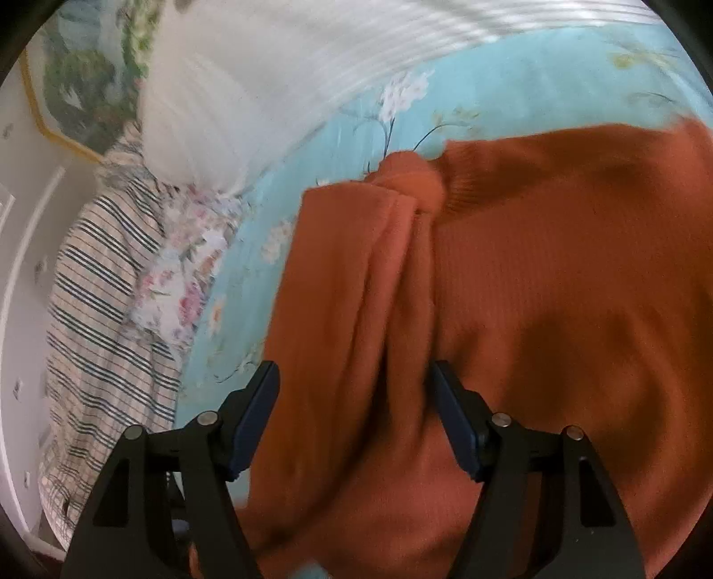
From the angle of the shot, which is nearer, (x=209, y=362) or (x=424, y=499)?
(x=424, y=499)

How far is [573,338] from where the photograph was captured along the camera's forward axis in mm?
84

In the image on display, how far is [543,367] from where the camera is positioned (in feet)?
0.300

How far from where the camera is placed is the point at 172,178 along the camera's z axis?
555 mm

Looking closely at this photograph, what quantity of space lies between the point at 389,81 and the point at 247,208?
36.4 centimetres

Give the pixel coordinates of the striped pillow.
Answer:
(111, 297)

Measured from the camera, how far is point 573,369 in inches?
3.13

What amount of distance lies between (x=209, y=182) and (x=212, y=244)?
6.11 inches

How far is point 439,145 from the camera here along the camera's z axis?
18.8cm

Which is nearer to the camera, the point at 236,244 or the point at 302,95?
the point at 302,95

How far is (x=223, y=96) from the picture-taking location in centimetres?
29.4

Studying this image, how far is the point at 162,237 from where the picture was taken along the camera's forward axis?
623 millimetres

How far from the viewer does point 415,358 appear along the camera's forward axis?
4.90 inches

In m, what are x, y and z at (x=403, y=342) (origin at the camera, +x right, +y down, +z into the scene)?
(0.024, 0.024, 0.131)

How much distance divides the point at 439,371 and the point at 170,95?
0.528 m

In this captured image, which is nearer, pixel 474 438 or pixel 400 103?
pixel 474 438

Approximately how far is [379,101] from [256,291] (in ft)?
0.950

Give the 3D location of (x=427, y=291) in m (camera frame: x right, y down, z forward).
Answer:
(0.039, -0.001, 0.140)
